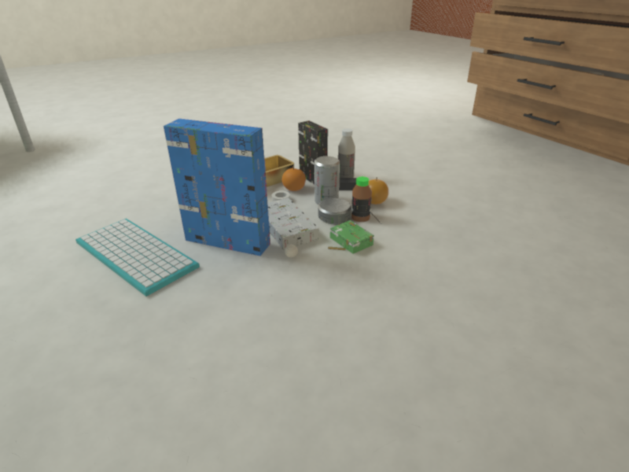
Are the camera and the surface at (177, 212) separated by more than 90 inches?
=> No
In this picture, how far from the camera is the box at (220, 184)?
=> 36.0 inches
100 inches: is the can at (334, 211) farther than that from the camera?
=> No
From where this photo was taken, how far away is the bottle at (347, 154)?
=> 49.1 inches
